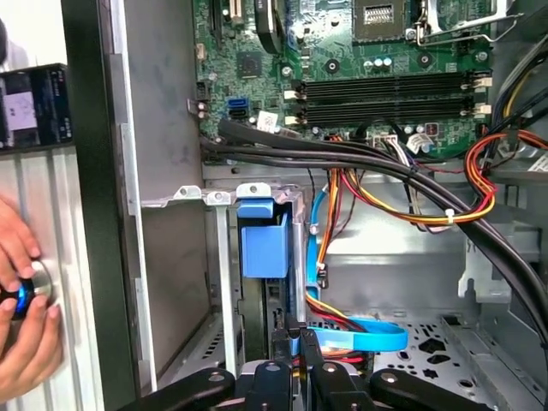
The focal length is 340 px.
<question>How far back from the lens is the spot at pixel <65, 151> in centimetres? Leave out the unit.</question>
<answer>35.2</answer>
<question>Who's closer to the camera, the spot at pixel <23, 254> or the spot at pixel <463, 33>?</question>
<answer>spot at pixel <463, 33></answer>
<question>Report the depth value at the spot at pixel <517, 328>. In centimetres, please. Leave out the unit.</question>
<answer>23.9</answer>
<question>Estimate how far from the lens the spot at pixel <328, 211> is. In centimetres, please. Leave out the unit.</question>
<answer>24.8</answer>
<question>From where this photo was taken, how far away is the spot at pixel <533, 185> in centimetres? Leave out the unit.</question>
<answer>21.9</answer>
<question>Would you say the spot at pixel <195, 119> sits under 50 centimeters away from the camera? Answer yes or no.</question>
<answer>Yes</answer>
<question>From the spot at pixel <533, 185>, how far is the spot at pixel <463, 33> in centimetres? Leave out the unit.</question>
<answer>12.9</answer>
